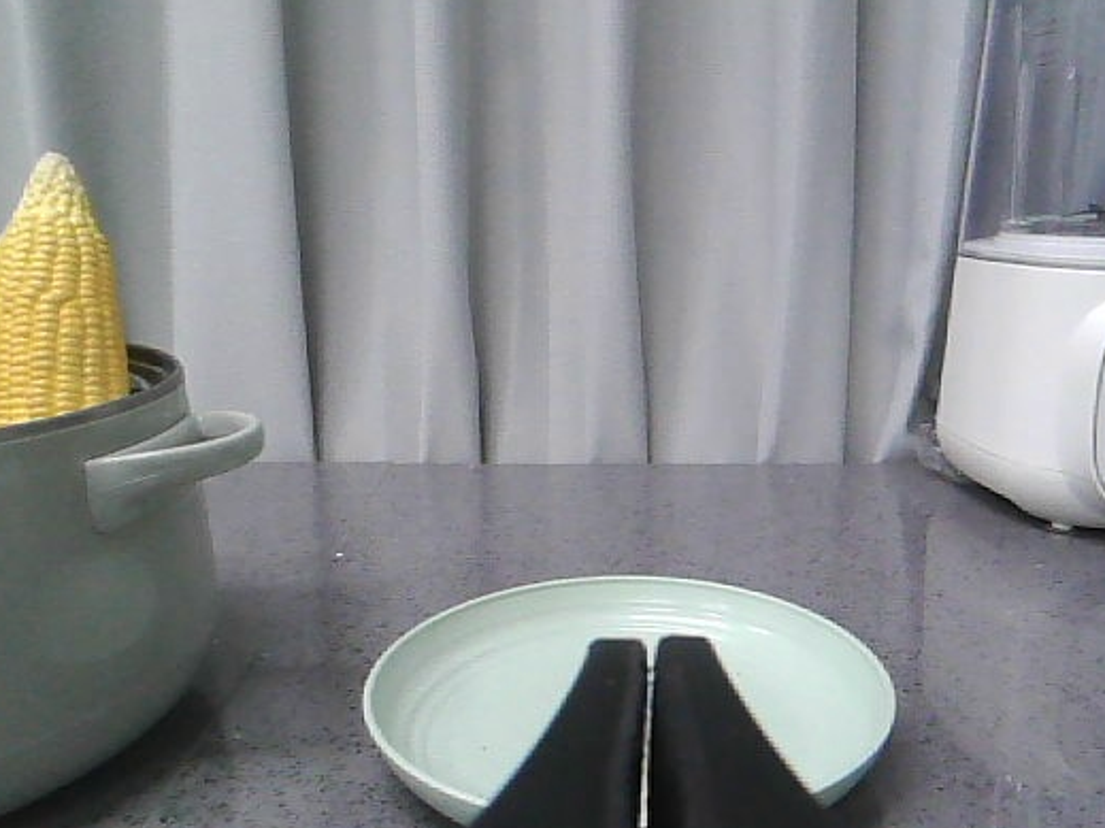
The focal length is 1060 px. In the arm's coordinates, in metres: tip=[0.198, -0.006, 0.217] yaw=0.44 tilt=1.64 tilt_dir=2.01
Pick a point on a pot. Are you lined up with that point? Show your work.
Pot: pixel (92, 550)
Going straight down, the gripper lands: below the image
Gap right in the image ≈ -0.176 m
Gap up in the image ≈ 0.211 m
Image right, in the arm's axes = (cos(yaw), sin(yaw)) = (cos(0.44), sin(0.44)) = (0.905, 0.426)
Image up, in the arm's axes = (-sin(yaw), cos(yaw)) = (-0.426, 0.905)
Move = gap right × image right + gap up × image up = -0.176 × (0.905, 0.426) + 0.211 × (-0.426, 0.905) = (-0.249, 0.116) m
Target = tip + move = (0.198, -0.006) + (-0.249, 0.116) = (-0.051, 0.110) m
Length of the move = √((-0.249)² + 0.116²) = 0.275 m
Lined up (within 0.02 m)? 0.275 ≥ 0.02, so no
